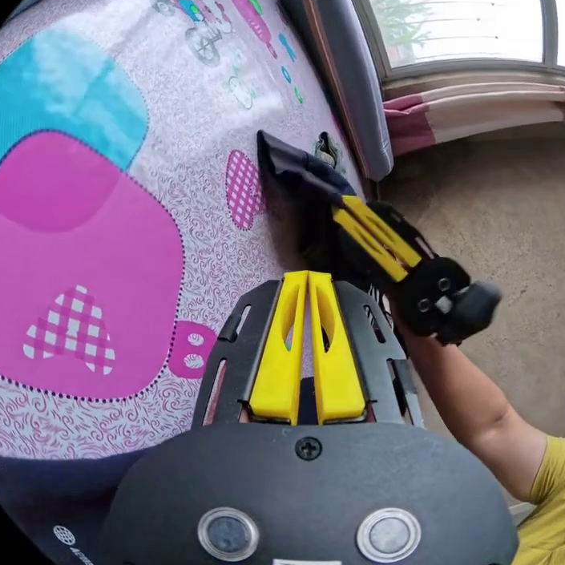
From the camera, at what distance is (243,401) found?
65mm

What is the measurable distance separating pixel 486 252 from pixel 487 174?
610 millimetres

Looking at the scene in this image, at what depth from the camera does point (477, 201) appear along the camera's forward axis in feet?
3.29

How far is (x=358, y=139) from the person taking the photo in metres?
0.90

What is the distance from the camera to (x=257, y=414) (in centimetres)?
6.3

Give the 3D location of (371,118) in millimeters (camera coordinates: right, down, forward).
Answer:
(370, -738, 794)

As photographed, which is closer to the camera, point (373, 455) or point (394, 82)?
point (373, 455)

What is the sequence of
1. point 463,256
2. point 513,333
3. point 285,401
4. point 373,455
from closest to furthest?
point 373,455 → point 285,401 → point 513,333 → point 463,256

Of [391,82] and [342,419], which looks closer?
[342,419]

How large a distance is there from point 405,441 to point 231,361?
6.1cm

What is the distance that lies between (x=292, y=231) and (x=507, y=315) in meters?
1.23

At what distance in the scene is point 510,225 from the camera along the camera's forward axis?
844 millimetres

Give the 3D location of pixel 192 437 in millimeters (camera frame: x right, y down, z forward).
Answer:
(-26, 41, 51)

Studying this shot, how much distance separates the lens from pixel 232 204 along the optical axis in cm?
20.7

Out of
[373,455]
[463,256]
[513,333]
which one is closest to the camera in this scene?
[373,455]

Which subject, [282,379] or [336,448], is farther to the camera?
[282,379]

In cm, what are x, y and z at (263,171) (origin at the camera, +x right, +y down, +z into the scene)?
(-2.6, -13.2, 25.4)

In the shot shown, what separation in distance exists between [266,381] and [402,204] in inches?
62.03

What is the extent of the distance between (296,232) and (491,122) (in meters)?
1.50

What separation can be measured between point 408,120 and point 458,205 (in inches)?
24.10

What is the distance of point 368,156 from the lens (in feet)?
3.19

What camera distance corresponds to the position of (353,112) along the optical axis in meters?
0.78

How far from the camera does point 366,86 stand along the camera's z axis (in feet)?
2.19
